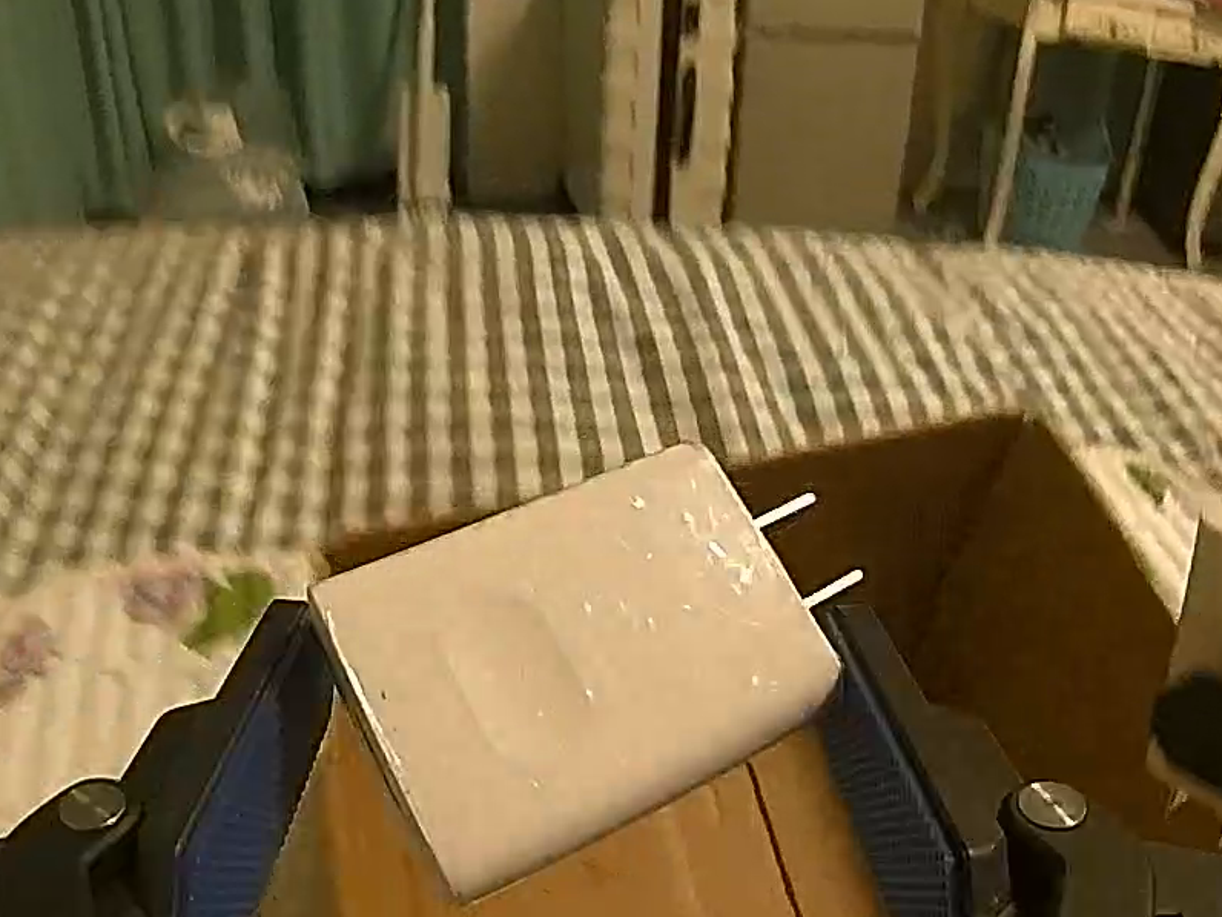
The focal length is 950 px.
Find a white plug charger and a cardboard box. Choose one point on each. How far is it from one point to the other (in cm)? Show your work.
White plug charger: pixel (591, 681), depth: about 9.4 cm
Cardboard box: pixel (926, 542), depth: about 30.3 cm
Offset across the image: about 12.2 cm
Depth offset = 30.3 - 9.4 = 20.9 cm
Total distance = sqrt(offset across the image^2 + depth offset^2) = sqrt(12.2^2 + 20.9^2) = 24.2 cm
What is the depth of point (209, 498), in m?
0.381
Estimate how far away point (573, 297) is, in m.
0.485
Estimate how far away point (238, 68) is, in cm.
205.4
